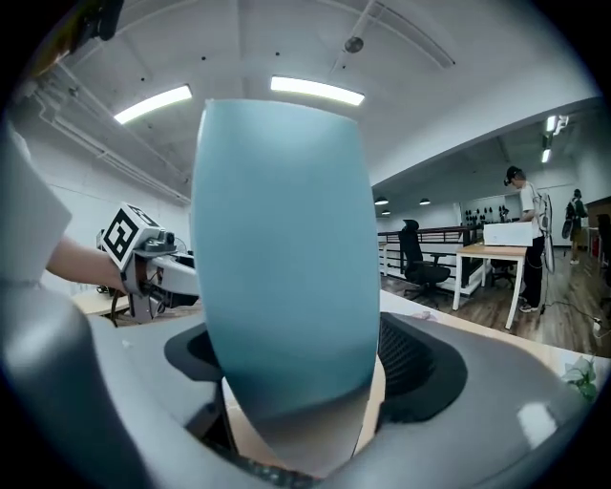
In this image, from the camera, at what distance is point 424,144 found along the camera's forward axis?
5.492 ft

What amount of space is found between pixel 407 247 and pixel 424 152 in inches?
63.75

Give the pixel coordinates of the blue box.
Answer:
(287, 248)

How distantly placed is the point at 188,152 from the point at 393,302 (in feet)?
16.71

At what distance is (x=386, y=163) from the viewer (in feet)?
8.45

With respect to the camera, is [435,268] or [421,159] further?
[421,159]

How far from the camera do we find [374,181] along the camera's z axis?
3.04 meters

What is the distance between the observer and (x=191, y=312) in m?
1.84

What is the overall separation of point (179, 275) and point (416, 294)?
238.6 centimetres

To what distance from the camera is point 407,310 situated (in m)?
0.40

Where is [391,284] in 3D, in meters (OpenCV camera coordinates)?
(1.559, 0.771, 2.435)

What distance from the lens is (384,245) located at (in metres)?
2.92

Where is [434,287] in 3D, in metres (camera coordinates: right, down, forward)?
(1.890, 0.674, 1.704)

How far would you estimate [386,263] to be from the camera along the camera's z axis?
2894 millimetres

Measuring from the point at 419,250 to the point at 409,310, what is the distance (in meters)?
1.86

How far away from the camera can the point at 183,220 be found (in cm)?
416.5
